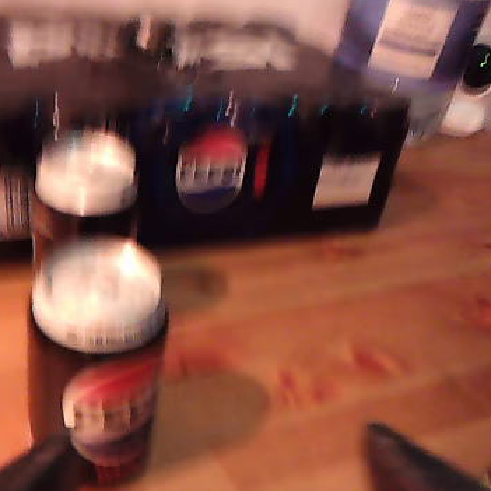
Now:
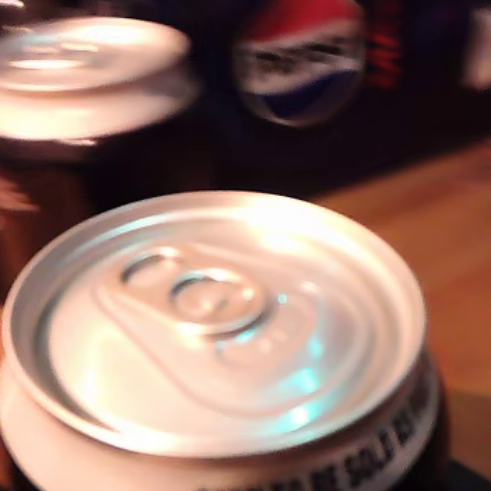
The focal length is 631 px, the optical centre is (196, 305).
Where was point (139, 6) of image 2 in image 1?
[122, 138]
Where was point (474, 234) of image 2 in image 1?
[290, 291]
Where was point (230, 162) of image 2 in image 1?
[159, 224]
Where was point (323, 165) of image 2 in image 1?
[215, 235]
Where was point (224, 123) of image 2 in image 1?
[159, 203]
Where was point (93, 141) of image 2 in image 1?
[86, 214]
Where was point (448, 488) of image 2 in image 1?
on the gripper
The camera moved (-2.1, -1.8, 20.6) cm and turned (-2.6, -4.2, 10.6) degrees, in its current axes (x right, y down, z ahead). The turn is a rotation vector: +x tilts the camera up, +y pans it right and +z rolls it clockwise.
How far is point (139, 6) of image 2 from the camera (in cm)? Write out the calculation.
Match in image 1: (122, 138)
Lens distortion: small
Corrected for the turn = (122, 138) rotated by (2.6, 4.2, -10.6) degrees = (136, 121)
Shift in y = 121 − 6 = 115 px
Pixels from centre = 121 − 305 = -184 px
Depth = (focal length × move down − pixels from centre × move ahead) ÷ shift = (631 × (-1.8) − (-184) × 20.6) ÷ 115 = (-1135.8 − (-3790.4)) ÷ 115 = 2654.6 ÷ 115 = 23.1 cm
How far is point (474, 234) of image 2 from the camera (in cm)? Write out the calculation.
Match in image 1: (290, 291)
Lens distortion: small
Corrected for the turn = (290, 291) rotated by (2.6, 4.2, -10.6) degrees = (331, 240)
Shift in x = 331 − 474 = -143 px
Pixels from centre = 331 − 196 = 135 px
Depth = (focal length × move right − pixels from centre × move ahead) ÷ shift = (631 × (-2.1) − 135 × 20.6) ÷ (-143) = (-1325.1 − 2781) ÷ (-143) = -4106.1 ÷ (-143) = 28.7 cm
